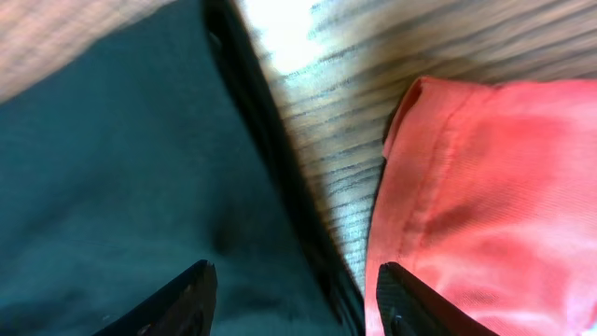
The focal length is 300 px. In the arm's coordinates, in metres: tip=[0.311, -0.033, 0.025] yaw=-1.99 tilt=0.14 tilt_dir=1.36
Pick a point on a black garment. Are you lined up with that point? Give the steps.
Black garment: pixel (137, 194)
Where the gripper would land: (306, 219)
Offset right in the image ≈ -0.070 m
Offset up in the image ≈ 0.007 m
Image right, in the arm's axes = (cos(yaw), sin(yaw)) = (cos(-1.99), sin(-1.99)) = (-0.407, -0.913)
Image up, in the arm's axes = (-sin(yaw), cos(yaw)) = (0.913, -0.407)
Move = offset right × image right + offset up × image up = -0.070 × (-0.407, -0.913) + 0.007 × (0.913, -0.407) = (0.035, 0.061) m
Goal = tip + move = (0.311, -0.033) + (0.035, 0.061) = (0.346, 0.028) m
Distance to move = √(0.035² + 0.061²) = 0.070 m
Lined up (within 0.02 m)? 0.070 ≥ 0.02, so no
